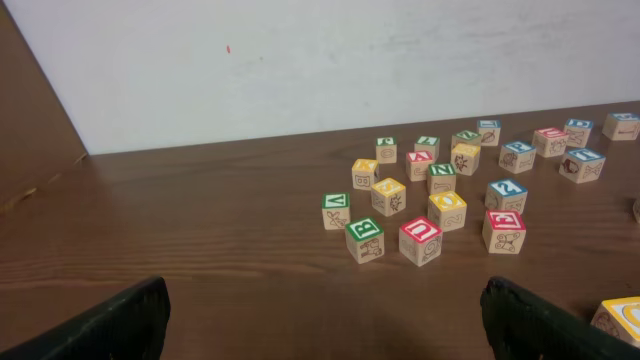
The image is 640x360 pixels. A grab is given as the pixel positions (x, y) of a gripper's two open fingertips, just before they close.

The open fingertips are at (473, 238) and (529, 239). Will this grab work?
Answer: Yes

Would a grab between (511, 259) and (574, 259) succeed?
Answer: No

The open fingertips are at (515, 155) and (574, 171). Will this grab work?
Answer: No

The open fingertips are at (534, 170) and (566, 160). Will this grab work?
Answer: No

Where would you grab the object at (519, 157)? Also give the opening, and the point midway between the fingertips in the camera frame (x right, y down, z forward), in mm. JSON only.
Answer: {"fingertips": [[490, 154], [544, 171]], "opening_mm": 72, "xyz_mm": [259, -24, 433]}

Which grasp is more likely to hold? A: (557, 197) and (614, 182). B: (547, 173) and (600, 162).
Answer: B

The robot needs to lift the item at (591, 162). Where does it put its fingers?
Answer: [[546, 162], [616, 180]]

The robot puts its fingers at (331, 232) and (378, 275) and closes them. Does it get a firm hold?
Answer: Yes

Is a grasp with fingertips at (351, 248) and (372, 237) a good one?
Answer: No

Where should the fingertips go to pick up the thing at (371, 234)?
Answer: [[341, 255], [387, 237]]

